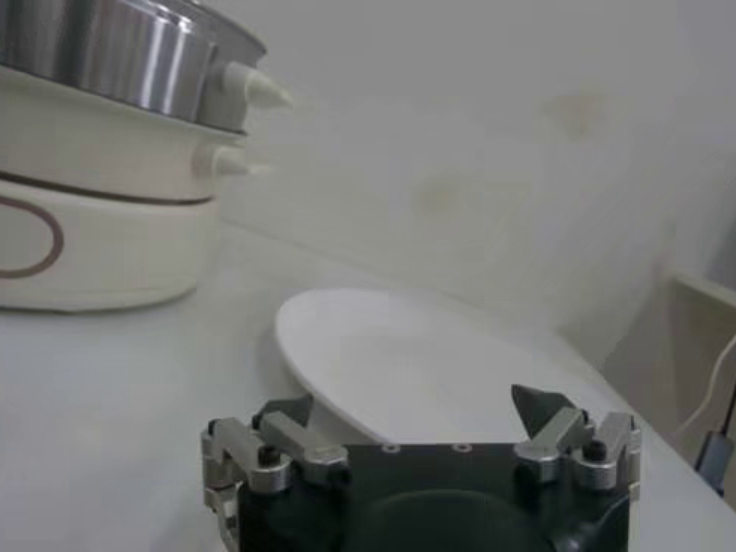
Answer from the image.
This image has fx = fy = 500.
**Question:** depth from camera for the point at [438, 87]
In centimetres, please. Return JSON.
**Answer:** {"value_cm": 70.6}

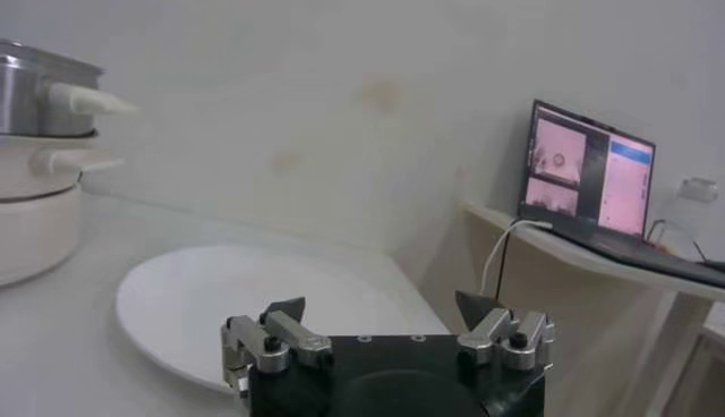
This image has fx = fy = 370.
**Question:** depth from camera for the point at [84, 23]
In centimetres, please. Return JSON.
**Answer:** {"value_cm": 62.3}

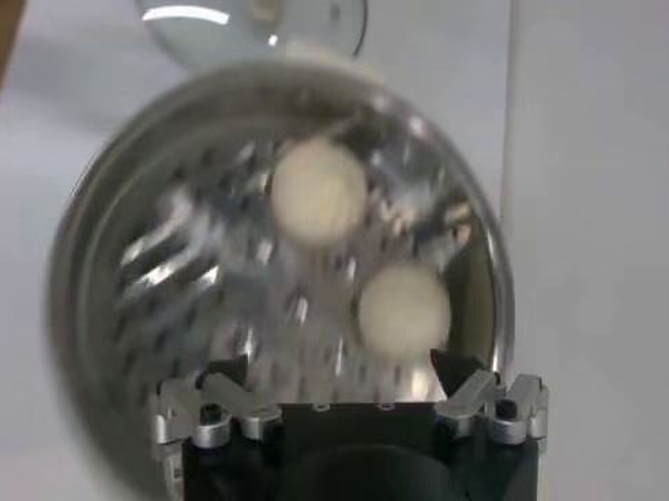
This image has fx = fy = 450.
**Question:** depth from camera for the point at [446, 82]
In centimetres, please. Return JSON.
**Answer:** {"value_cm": 62.1}

